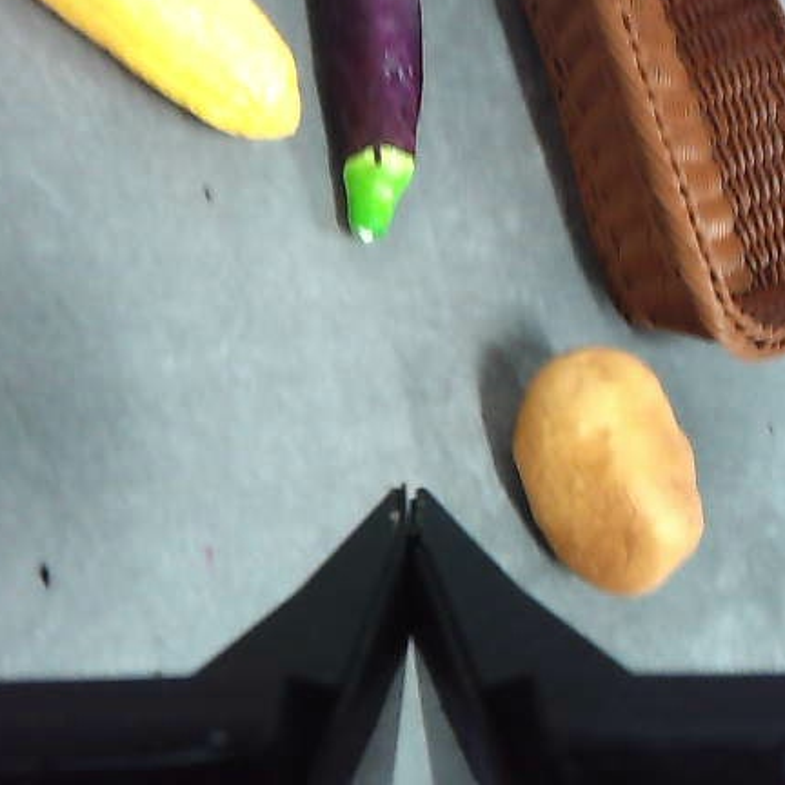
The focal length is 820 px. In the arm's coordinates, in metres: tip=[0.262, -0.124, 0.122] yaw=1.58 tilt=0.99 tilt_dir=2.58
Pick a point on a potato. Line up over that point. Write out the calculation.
Potato: at (607, 471)
Going straight down, the gripper lands at: (141, 595)
Offset right in the picture ≈ 0.138 m
Offset up in the picture ≈ 0.046 m
Picture right, in the arm's axes = (cos(yaw), sin(yaw)) = (cos(1.58), sin(1.58)) = (-0.009, 1.000)
Picture up, in the arm's axes = (-sin(yaw), cos(yaw)) = (-1.000, -0.009)
Move = offset right × picture right + offset up × picture up = 0.138 × (-0.009, 1.000) + 0.046 × (-1.000, -0.009) = (-0.047, 0.138) m
Goal = tip + move = (0.262, -0.124) + (-0.047, 0.138) = (0.215, 0.014) m
Length of the move = √((-0.047)² + 0.138²) = 0.146 m
Lined up before the move (within 0.02 m)? 0.146 ≥ 0.02, so no
